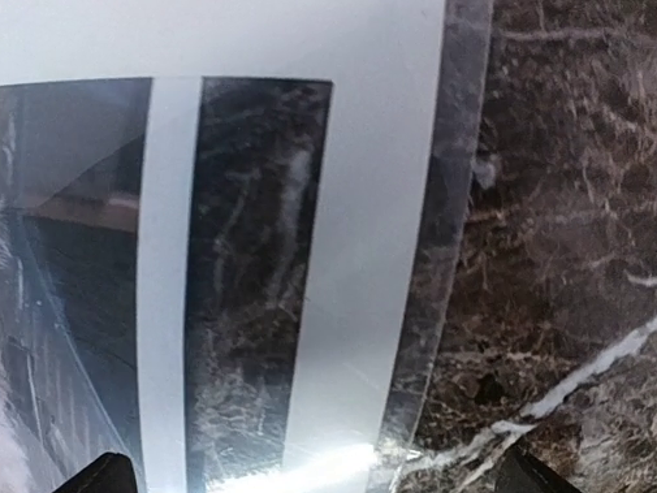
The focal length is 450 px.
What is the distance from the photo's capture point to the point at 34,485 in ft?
0.472

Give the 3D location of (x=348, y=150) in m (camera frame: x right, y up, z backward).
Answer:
(0.005, 0.023, -0.107)

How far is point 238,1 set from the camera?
107 mm

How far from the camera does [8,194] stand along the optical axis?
13.0 cm

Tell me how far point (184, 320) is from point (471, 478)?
0.305ft

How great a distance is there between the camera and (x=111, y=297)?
0.123 meters

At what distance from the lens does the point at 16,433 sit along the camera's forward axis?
0.465 feet

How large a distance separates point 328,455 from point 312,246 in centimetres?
6.0

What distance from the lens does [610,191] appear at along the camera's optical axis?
0.093m

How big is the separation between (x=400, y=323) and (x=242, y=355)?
44 mm

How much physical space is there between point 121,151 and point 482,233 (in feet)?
0.331

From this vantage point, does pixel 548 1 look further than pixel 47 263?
No

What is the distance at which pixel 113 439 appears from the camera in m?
0.129

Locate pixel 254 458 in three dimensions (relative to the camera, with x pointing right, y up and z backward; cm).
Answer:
(-2.2, -6.3, -12.2)

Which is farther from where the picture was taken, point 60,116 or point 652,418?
point 60,116

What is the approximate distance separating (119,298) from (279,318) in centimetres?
5.0

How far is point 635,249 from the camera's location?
9.2cm

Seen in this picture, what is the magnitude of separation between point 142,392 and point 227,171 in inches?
2.86

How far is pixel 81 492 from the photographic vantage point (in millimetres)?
70

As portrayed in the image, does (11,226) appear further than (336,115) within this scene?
Yes

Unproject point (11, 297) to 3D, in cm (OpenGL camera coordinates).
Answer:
(-11.6, -1.8, -13.3)
